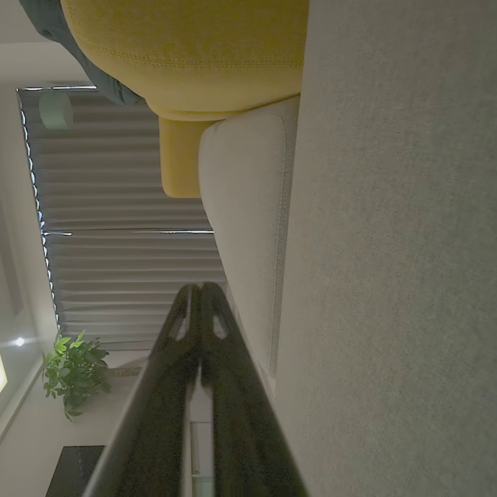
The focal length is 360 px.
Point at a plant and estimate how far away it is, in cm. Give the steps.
Position in the image: (76, 366)
Opposite edges: (47, 392), (100, 349)
Size in pixels = √((100 - 47)² + (392 - 349)²) = 68 px
Actual size ≈ 70.7 cm
Depth = focal length × actual size / size in pixels = 360 × 70.7 / 68 = 374.3 cm
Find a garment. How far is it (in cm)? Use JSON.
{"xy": [32, 1], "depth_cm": 92.4}
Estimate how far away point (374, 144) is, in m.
0.210
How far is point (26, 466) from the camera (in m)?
2.942
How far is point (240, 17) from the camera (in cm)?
44.8
